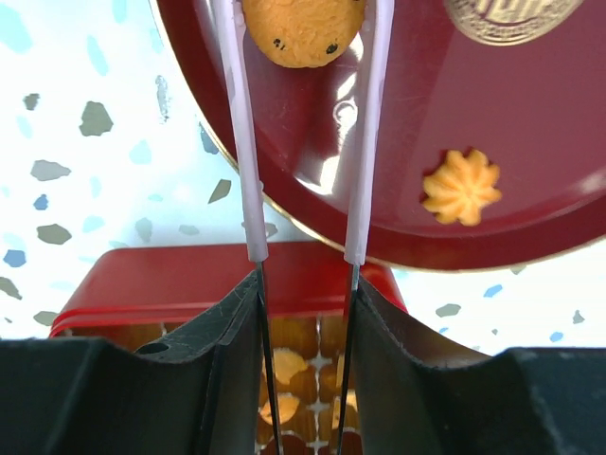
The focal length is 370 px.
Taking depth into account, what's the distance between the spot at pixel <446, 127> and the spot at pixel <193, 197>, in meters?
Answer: They're about 0.140 meters apart.
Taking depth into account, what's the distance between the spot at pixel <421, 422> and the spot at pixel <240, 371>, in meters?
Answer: They're about 0.046 meters apart.
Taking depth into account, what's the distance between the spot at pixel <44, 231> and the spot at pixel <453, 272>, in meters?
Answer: They're about 0.235 meters apart.
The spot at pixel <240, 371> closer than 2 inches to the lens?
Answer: No.
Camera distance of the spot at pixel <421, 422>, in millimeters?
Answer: The depth is 57 millimeters.
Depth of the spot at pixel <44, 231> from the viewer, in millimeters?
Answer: 213 millimeters, roughly.
